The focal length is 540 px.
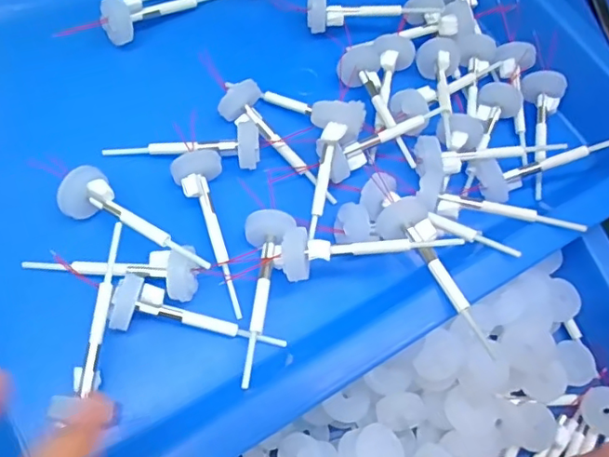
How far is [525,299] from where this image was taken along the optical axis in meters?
0.247

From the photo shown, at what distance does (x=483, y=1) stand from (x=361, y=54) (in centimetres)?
8.6

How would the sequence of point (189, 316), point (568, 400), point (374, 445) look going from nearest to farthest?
point (189, 316)
point (374, 445)
point (568, 400)

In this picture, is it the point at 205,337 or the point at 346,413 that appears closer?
the point at 205,337

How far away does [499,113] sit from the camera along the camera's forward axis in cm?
26.4

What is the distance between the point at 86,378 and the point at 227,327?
0.172ft

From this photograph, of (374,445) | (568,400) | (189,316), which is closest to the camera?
(189,316)

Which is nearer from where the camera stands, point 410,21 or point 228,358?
point 228,358

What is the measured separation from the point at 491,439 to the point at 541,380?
0.045 metres

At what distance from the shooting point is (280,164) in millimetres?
242

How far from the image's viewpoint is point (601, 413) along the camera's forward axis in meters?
0.258

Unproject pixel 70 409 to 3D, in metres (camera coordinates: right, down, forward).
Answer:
(-0.077, 0.059, 0.180)

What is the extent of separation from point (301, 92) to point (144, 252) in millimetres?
112

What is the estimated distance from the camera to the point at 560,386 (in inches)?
10.25

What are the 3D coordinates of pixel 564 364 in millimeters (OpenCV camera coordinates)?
(124, 65, 264)

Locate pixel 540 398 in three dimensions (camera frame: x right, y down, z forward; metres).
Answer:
(0.111, 0.080, 0.260)

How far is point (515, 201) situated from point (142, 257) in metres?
0.175

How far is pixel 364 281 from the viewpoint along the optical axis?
0.225 meters

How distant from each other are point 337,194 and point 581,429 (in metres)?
0.160

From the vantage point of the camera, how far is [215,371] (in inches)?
8.10

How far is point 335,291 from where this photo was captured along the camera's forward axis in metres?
0.226

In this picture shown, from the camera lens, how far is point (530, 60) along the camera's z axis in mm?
276

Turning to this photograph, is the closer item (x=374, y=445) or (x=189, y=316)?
(x=189, y=316)
